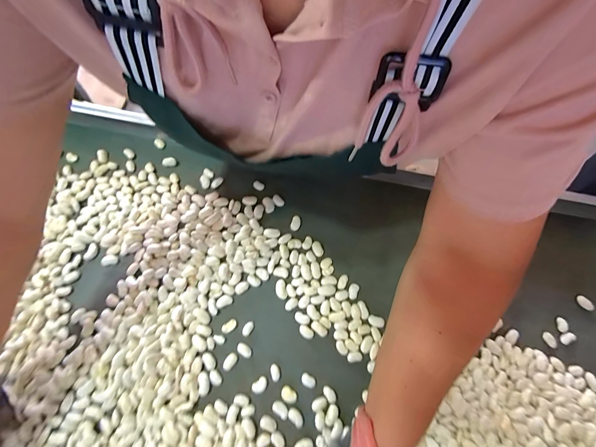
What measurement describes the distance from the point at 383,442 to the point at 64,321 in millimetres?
415

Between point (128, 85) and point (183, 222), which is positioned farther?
point (183, 222)

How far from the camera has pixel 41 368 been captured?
0.365 m

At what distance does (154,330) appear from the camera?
37.3cm

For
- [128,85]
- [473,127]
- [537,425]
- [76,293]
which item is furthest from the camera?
[76,293]

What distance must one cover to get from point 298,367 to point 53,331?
32.7 centimetres

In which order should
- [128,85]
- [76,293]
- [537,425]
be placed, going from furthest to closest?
[76,293] > [537,425] > [128,85]

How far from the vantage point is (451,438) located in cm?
34.9

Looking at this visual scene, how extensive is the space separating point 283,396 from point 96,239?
13.40 inches

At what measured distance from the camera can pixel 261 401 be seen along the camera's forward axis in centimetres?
35.8

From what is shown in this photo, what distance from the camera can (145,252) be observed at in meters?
0.411

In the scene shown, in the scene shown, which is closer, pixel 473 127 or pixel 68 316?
pixel 473 127

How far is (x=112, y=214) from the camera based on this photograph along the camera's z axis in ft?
1.399

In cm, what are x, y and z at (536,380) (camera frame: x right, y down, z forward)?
(30.3, 20.0, 37.0)

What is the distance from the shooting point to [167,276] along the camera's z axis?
1.320 feet

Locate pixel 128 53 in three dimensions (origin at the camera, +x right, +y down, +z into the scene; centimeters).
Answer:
(-11.3, -11.3, 19.1)

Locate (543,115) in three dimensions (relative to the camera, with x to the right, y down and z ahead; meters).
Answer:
(0.137, -0.060, 0.163)

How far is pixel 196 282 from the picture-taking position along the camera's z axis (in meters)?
0.404

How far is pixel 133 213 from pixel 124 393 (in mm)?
239

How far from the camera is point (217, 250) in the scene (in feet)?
1.346

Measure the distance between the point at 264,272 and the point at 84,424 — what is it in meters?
0.280

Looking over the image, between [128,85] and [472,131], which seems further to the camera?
[128,85]

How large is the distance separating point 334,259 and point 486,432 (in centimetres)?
27.4
